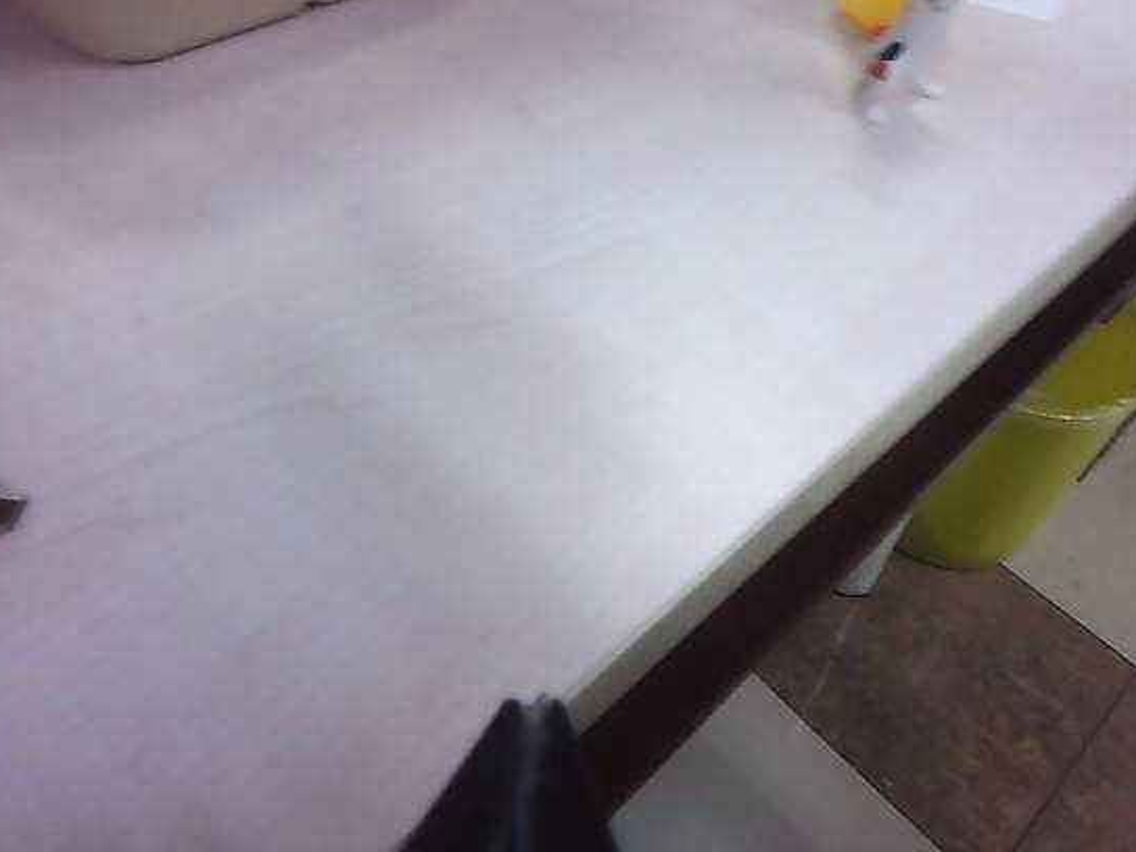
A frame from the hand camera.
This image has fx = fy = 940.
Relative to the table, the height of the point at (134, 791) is 0.0 inches.
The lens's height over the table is 6.9 inches.
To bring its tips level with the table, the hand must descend 3.1 inches.
